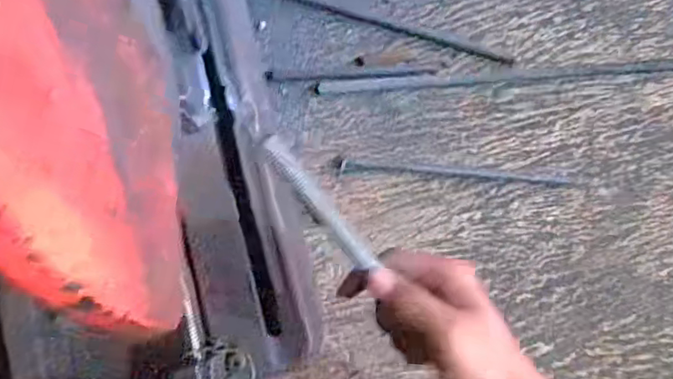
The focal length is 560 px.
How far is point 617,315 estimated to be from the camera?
563 millimetres

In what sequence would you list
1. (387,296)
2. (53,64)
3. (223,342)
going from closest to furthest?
(53,64) → (387,296) → (223,342)

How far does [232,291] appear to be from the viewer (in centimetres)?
51.9

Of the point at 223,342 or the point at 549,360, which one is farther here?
the point at 549,360

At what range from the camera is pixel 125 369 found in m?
0.577

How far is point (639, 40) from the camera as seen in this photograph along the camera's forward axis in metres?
0.587

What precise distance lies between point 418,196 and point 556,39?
231 millimetres

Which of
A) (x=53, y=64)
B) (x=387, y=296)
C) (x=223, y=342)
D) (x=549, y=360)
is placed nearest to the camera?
(x=53, y=64)

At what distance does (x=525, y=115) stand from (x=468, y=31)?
11.0 cm

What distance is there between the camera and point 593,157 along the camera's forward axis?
0.581 metres

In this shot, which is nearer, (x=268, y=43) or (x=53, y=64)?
(x=53, y=64)

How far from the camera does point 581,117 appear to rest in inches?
23.06

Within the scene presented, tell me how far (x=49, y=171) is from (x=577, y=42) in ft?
1.845

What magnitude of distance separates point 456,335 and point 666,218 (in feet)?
1.264

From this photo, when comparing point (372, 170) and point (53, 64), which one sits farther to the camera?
point (372, 170)

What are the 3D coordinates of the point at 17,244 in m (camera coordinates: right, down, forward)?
(-0.092, 0.016, 0.177)

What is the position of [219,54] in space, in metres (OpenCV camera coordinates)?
(-0.109, -0.129, 0.544)

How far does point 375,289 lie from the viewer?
12.98 inches

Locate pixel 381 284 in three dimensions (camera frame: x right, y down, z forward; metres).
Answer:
(0.027, 0.055, 0.328)

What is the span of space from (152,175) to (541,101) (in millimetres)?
459

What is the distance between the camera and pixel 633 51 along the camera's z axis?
58.6cm

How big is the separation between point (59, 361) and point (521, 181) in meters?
0.481

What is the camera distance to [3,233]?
173 mm
